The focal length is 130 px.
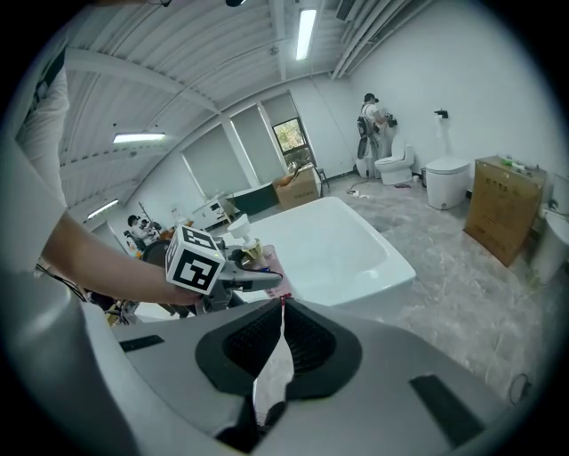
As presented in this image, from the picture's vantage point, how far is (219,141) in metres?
3.117

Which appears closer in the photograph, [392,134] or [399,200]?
[399,200]

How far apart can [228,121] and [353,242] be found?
13.528 feet

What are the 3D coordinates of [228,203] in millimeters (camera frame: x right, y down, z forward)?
(-1623, -765, 3680)

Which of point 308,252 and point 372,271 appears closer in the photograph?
point 372,271

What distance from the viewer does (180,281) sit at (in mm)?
162

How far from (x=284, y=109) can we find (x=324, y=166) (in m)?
1.887

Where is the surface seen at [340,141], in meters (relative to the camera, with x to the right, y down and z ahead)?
(1.524, -2.428, 3.136)

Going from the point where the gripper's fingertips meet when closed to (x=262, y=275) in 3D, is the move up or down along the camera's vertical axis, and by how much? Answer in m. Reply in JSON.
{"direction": "down", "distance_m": 0.030}

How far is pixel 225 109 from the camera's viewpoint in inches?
105.51

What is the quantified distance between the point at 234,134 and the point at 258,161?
1.010 m

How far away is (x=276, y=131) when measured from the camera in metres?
3.157

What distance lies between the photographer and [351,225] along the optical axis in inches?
25.06

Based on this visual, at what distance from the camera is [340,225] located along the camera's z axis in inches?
29.91

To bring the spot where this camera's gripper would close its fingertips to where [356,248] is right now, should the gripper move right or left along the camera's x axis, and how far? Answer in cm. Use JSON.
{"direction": "right", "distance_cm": 33.9}

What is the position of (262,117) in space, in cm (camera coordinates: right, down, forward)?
(-56.2, -294.2, 288.5)

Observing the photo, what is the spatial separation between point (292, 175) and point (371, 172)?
184.4 centimetres

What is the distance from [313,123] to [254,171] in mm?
2069

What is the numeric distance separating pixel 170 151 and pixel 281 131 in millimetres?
3395

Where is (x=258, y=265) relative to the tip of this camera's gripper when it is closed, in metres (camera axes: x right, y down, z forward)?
(-0.045, 0.019, 0.156)

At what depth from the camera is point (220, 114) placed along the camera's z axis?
8.854 ft

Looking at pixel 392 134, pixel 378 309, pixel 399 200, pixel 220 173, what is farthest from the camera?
pixel 220 173

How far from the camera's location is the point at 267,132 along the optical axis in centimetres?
309.6

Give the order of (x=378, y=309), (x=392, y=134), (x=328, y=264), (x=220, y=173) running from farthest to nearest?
(x=220, y=173)
(x=392, y=134)
(x=328, y=264)
(x=378, y=309)

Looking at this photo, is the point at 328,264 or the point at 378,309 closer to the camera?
the point at 378,309

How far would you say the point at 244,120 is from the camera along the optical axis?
114.67 inches

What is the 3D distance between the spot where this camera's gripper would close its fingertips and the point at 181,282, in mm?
158
